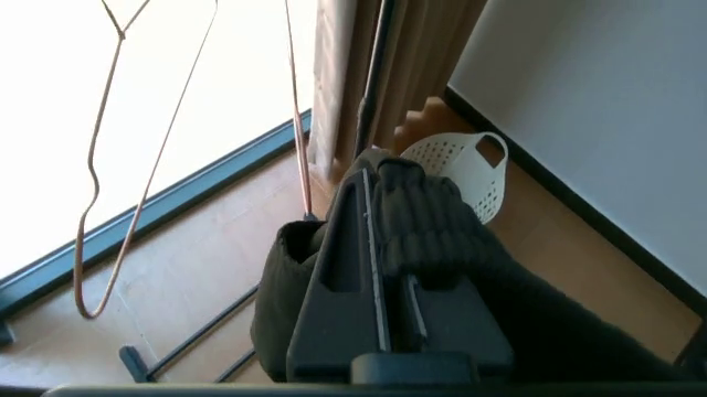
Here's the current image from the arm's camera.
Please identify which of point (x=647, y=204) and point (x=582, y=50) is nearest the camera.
point (x=582, y=50)

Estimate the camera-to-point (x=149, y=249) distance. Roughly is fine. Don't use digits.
four feet

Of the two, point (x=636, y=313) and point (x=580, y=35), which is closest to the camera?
point (x=580, y=35)

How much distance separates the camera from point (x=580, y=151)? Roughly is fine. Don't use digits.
four feet

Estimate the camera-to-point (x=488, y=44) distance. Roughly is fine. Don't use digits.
four feet

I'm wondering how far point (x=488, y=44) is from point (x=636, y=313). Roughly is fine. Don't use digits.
four feet

